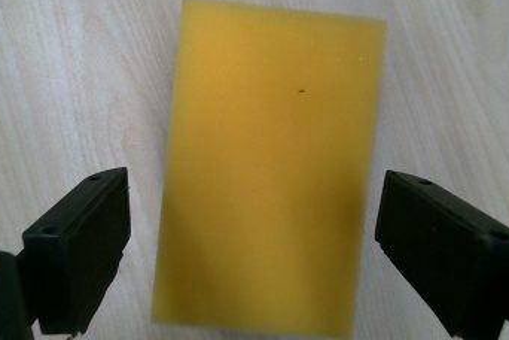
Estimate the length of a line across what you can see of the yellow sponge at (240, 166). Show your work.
Physical span: about 7.1 cm
Endpoints: (166, 159), (366, 179)
Apparent span = sqrt((366 - 166)^2 + (179 - 159)^2) = 201 px
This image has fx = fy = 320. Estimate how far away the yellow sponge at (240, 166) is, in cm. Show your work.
Depth = focal length * physical span / apparent span = 320 * 7.1 / 201 = 11.3 cm
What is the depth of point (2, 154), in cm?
14.1
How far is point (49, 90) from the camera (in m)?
0.141
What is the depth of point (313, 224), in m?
0.113
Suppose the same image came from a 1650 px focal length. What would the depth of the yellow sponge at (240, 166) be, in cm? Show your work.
Depth = focal length * physical span / apparent span = 1650 * 7.1 / 201 = 58.3 cm
